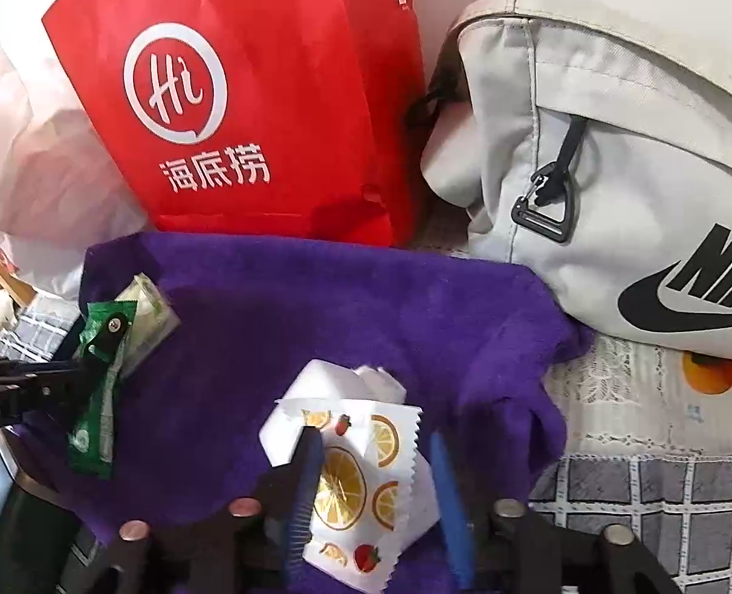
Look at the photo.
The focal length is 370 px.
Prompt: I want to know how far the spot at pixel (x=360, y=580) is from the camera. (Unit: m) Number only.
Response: 0.099

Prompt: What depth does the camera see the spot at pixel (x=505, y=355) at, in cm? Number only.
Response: 15.6

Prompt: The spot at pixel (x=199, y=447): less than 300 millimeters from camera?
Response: yep

